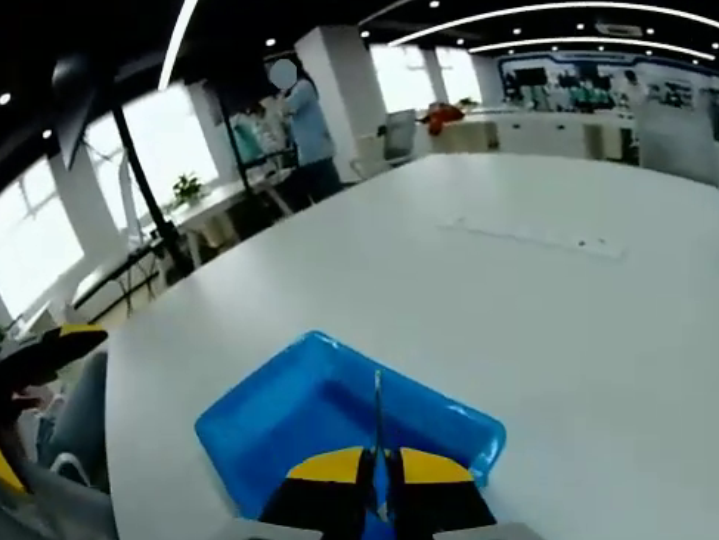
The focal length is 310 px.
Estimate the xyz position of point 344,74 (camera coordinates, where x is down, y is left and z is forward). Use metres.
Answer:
(-2.489, 0.220, 3.408)

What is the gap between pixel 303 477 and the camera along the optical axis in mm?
74

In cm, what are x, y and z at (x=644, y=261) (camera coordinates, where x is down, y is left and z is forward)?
(-2.0, -34.5, 26.4)

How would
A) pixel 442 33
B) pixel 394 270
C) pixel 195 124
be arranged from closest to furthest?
pixel 394 270
pixel 195 124
pixel 442 33

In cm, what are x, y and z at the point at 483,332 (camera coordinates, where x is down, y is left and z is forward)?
(5.5, -11.1, 26.0)

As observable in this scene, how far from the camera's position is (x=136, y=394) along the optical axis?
0.31 m

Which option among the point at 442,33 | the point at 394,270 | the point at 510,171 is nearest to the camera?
the point at 394,270

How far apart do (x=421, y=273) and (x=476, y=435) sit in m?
0.25

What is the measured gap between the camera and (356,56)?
343.1 cm

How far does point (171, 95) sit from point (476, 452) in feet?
15.35

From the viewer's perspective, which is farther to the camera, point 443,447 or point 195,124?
point 195,124

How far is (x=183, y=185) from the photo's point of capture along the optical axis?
8.735ft

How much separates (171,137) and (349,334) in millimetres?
4304

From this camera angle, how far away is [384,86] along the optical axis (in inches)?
175.28

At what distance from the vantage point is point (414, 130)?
6.581ft

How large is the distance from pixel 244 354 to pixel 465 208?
1.421ft

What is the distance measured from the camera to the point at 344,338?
1.015 feet

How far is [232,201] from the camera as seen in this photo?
1948 mm

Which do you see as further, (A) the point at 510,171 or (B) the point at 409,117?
(B) the point at 409,117

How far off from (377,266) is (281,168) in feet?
6.79

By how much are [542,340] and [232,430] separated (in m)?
0.26

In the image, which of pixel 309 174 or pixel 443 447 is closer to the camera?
pixel 443 447

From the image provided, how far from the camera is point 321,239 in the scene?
578 mm
